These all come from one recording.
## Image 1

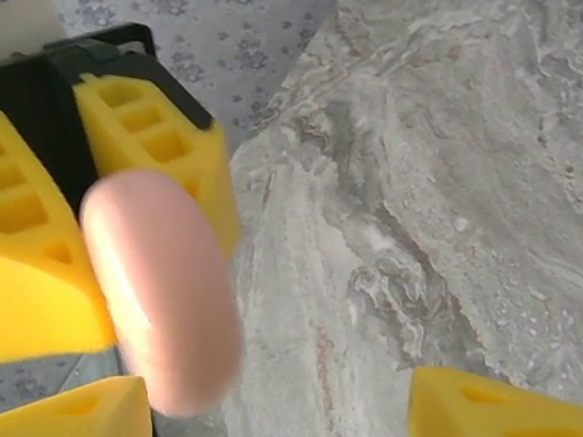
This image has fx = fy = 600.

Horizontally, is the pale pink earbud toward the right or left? left
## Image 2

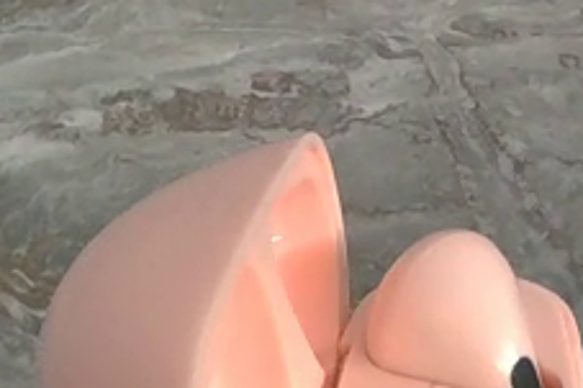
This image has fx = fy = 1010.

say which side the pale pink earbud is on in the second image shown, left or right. right
